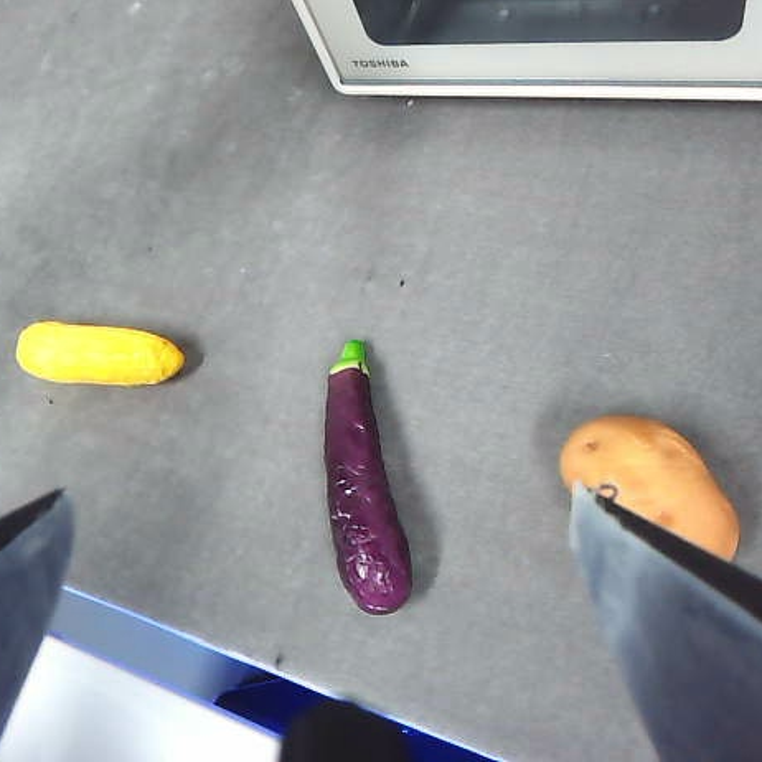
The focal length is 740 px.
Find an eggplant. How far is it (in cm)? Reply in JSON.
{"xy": [371, 546], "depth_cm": 39.4}
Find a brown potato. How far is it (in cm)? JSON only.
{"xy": [660, 477], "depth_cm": 34.7}
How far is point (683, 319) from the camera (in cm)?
42.7
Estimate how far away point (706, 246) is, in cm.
44.0
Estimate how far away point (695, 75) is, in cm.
43.6
